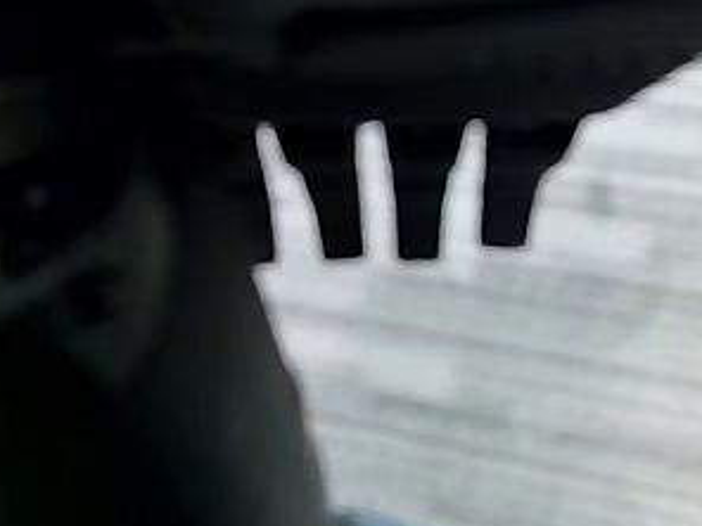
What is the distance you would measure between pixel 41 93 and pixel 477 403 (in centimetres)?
51.7

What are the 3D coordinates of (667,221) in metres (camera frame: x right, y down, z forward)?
(0.259, -0.034, 0.562)

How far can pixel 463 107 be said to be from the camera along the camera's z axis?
0.07 metres

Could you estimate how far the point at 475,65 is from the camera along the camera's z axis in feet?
0.21

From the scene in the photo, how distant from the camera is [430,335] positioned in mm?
580

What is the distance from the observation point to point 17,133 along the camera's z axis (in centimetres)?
7.2

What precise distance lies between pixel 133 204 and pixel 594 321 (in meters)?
0.53

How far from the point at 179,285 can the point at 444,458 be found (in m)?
0.50

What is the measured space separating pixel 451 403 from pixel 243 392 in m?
0.48

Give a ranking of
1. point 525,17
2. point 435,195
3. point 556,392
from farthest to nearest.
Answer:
point 556,392 > point 435,195 > point 525,17

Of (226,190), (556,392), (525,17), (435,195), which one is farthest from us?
(556,392)

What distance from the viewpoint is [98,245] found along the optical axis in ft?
0.24

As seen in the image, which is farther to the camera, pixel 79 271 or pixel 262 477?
pixel 262 477

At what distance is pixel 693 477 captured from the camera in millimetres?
503

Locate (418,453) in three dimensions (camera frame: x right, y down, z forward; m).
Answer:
(0.054, 0.148, 0.554)

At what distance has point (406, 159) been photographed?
4.26 inches

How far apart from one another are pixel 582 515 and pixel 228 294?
1.631 feet

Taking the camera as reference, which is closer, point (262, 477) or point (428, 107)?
point (428, 107)

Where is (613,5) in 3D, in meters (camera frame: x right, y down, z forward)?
(0.021, -0.021, 0.056)

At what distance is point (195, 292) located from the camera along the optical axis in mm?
84

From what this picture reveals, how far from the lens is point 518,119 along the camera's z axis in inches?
2.95
